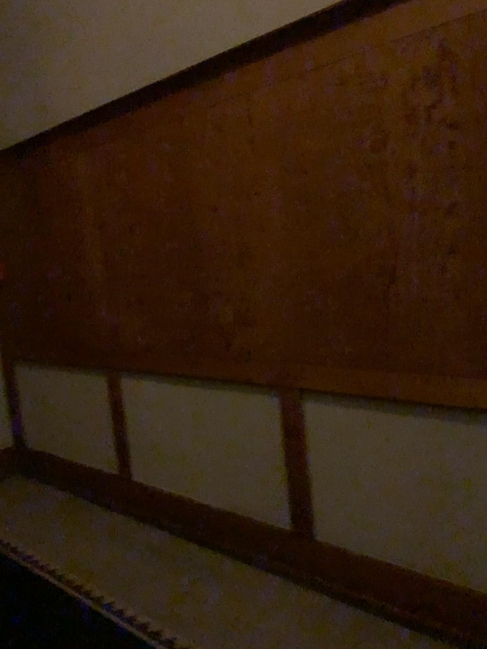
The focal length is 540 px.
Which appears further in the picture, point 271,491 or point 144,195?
point 144,195

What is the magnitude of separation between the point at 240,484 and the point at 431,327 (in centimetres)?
125

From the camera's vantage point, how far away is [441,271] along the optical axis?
178 cm

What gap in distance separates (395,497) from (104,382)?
1.84 m

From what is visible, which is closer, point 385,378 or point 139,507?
point 385,378

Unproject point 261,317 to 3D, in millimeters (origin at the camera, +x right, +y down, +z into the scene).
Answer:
(80, -2, 2318)

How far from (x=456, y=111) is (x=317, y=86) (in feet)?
1.75

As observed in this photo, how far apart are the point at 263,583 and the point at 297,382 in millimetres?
912

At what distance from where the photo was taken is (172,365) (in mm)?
2764

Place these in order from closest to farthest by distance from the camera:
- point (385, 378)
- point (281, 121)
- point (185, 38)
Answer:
point (385, 378), point (281, 121), point (185, 38)

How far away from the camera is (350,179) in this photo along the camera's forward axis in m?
1.94

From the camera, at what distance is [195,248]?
2518mm

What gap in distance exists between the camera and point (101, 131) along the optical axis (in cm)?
286

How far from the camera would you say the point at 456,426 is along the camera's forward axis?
6.05 ft

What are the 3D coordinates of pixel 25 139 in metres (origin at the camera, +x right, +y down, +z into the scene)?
(-1.36, -1.11, 3.40)

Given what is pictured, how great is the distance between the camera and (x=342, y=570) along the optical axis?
222 centimetres

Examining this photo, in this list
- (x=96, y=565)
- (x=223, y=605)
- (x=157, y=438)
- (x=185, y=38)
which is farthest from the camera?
(x=157, y=438)

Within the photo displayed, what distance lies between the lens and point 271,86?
2.11 meters

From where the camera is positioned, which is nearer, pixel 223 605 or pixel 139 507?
pixel 223 605

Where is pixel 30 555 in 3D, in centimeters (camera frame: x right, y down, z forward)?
(-110, 123, 281)

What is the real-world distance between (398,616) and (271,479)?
726 millimetres

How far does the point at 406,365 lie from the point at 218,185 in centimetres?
111

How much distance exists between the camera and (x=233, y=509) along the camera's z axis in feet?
8.65
